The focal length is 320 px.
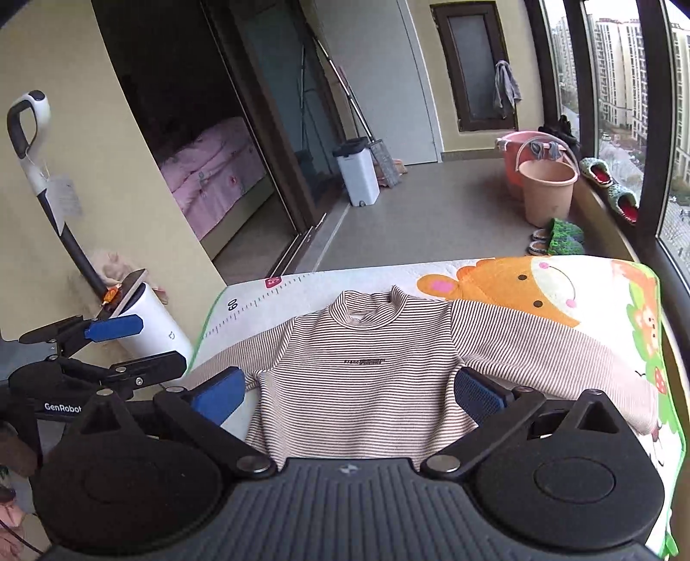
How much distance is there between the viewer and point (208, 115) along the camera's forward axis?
173.6 cm

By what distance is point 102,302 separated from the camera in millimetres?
501

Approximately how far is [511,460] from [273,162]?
166.0 cm

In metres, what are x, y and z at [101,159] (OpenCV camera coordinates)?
(-0.624, -0.338, 0.578)

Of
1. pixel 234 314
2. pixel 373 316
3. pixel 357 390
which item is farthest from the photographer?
pixel 234 314

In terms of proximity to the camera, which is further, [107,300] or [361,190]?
[361,190]

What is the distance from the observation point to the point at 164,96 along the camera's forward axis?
1454 mm

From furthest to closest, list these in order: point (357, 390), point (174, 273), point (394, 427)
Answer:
point (174, 273), point (357, 390), point (394, 427)

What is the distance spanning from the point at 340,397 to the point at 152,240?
27.21 inches

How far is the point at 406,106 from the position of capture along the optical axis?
193.3 centimetres

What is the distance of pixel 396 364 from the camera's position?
0.424 m

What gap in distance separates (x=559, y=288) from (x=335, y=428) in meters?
0.382

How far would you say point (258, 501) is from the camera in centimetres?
4.7

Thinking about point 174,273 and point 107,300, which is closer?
point 107,300

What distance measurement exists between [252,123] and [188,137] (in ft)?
2.150

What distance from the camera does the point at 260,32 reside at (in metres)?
1.396

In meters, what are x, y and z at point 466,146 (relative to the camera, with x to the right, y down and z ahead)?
(0.850, -1.062, 2.037)

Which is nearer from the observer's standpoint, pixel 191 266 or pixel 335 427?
pixel 335 427

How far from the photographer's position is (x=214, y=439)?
6.3cm

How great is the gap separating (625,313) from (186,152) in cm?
199.8

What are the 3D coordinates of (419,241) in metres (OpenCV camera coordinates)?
(0.346, -0.252, 1.533)

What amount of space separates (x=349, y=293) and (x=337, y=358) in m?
0.116

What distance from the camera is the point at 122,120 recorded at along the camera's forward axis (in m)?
0.610
